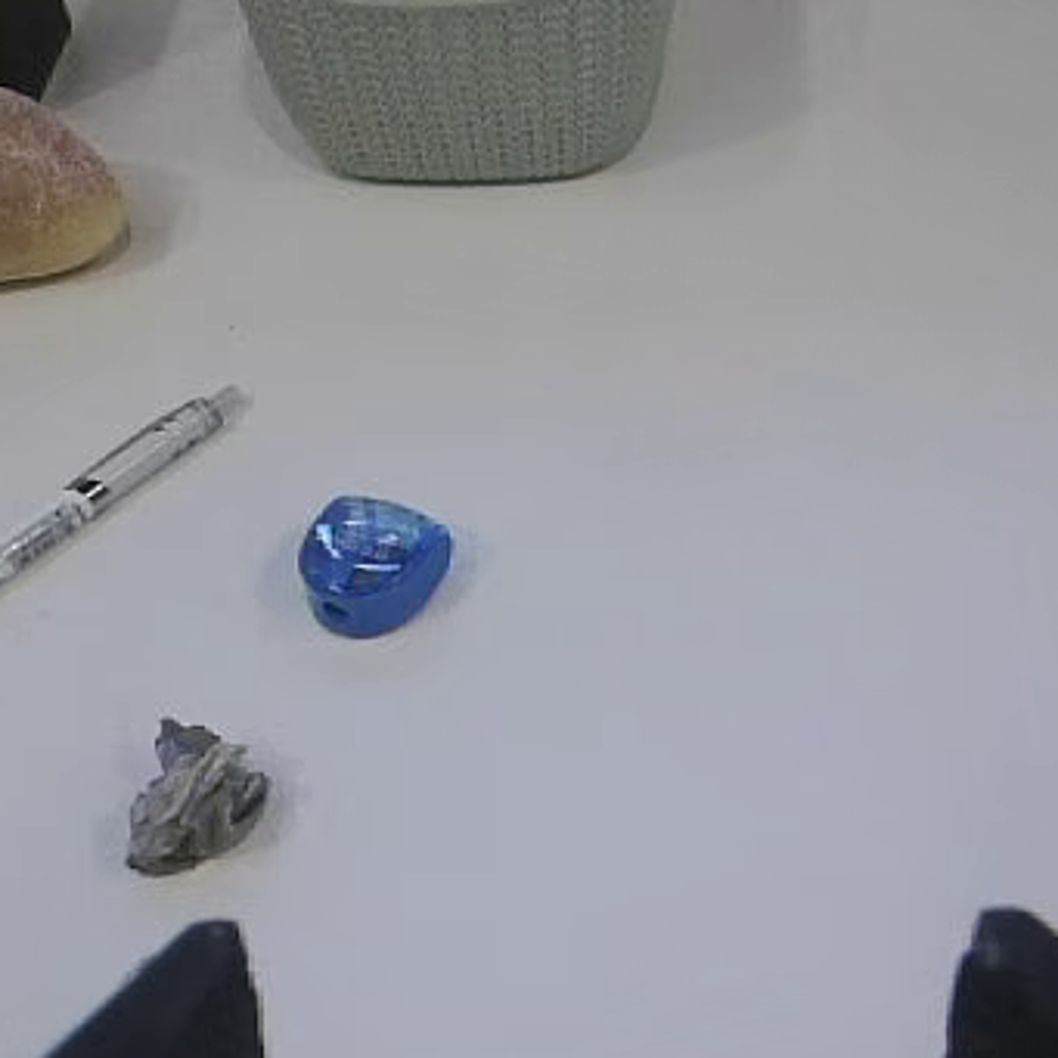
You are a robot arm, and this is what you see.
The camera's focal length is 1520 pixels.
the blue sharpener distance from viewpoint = 41.4 centimetres
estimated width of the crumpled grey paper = 2.8 centimetres
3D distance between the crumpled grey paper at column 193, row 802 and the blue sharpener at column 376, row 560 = 8.4 centimetres
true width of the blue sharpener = 4.2 centimetres
